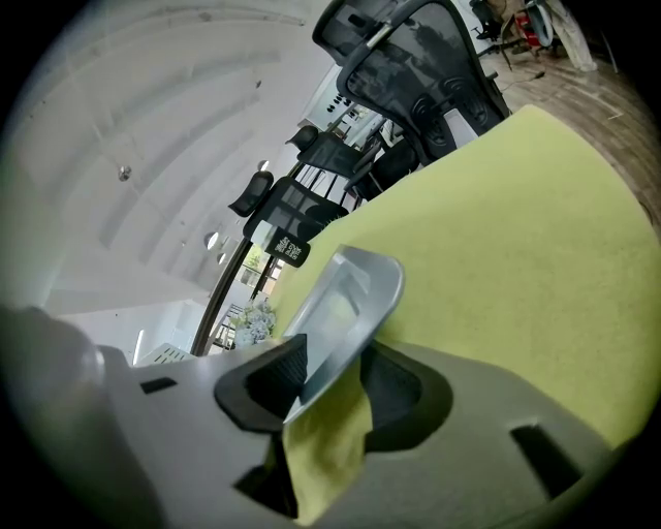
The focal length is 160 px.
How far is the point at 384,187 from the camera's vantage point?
3.194 ft

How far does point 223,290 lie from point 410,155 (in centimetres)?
143.4

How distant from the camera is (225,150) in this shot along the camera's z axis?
134.39 inches

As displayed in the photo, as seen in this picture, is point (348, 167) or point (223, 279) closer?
point (223, 279)

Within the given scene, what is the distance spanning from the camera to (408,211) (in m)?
0.179

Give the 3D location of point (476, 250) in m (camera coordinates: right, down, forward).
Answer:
(0.107, -0.008, 0.092)

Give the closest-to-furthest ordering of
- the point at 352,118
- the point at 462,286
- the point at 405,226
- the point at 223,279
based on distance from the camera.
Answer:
the point at 462,286, the point at 405,226, the point at 223,279, the point at 352,118

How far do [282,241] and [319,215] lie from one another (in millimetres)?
659

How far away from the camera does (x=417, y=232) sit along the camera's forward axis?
15.1cm

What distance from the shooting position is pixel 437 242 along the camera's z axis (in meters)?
0.126

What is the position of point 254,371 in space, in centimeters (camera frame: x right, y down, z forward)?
(-3.4, 4.9, 5.6)

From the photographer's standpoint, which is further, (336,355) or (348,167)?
(348,167)

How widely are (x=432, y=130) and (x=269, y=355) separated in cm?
87.2

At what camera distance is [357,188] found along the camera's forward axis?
1.035 meters

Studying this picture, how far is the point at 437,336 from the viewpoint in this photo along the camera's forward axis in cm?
9.0

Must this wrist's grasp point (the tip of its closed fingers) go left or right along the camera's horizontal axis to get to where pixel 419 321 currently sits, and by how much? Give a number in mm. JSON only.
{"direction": "right", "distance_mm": 74}

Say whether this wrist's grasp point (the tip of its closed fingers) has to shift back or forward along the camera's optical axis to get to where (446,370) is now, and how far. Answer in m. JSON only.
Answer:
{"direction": "back", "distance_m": 0.054}

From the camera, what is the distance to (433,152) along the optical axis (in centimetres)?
57.8

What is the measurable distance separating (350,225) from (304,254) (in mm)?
188

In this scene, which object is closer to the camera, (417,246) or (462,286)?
(462,286)

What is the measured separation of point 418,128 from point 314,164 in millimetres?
759

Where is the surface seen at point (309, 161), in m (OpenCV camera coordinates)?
(-0.176, -0.744, 1.048)

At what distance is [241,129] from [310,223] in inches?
200.47

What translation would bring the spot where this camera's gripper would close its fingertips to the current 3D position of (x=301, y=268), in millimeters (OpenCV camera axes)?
(-84, -32, 336)

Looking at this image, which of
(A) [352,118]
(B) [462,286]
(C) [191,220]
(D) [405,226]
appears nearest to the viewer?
(B) [462,286]

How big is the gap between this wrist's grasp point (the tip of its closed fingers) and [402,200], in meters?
0.196

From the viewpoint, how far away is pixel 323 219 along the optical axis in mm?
1019
